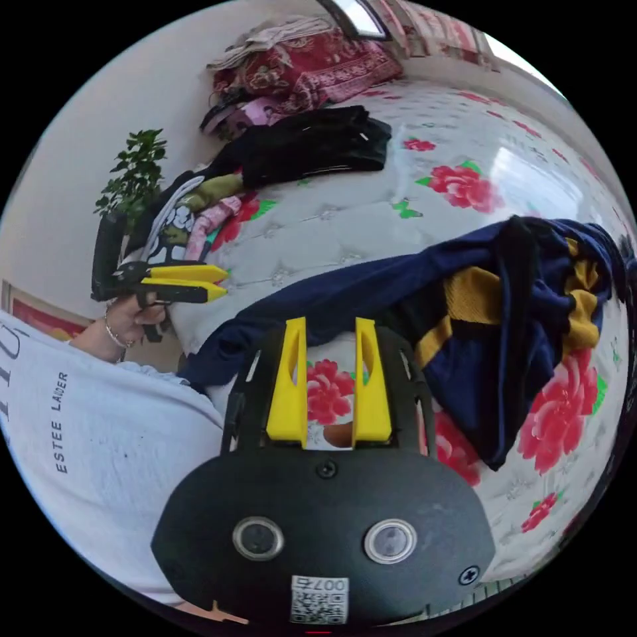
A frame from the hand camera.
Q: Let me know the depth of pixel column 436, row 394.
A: 0.168 meters
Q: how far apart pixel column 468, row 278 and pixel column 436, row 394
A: 0.145 meters
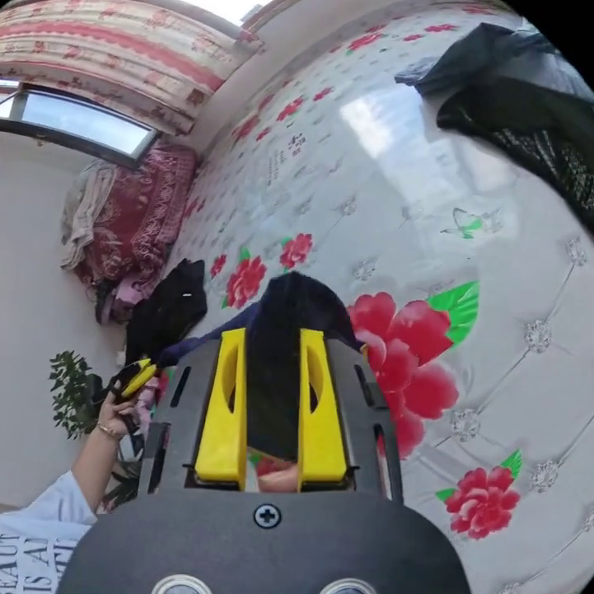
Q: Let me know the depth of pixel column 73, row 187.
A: 1.012 meters
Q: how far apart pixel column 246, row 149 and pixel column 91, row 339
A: 1.462 meters
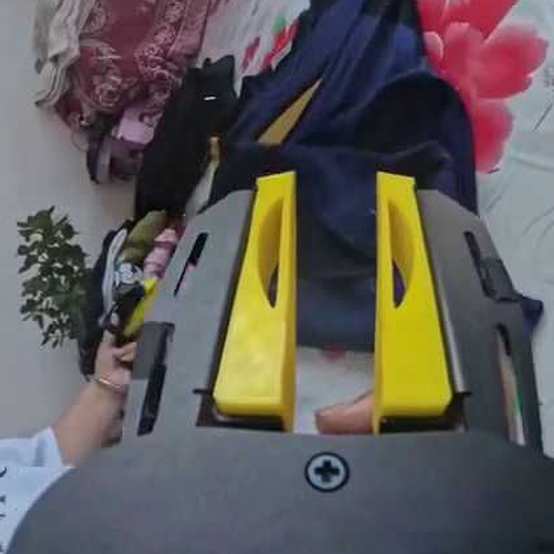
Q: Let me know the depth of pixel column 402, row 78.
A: 0.250 meters
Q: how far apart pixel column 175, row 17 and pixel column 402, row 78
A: 1.463 meters
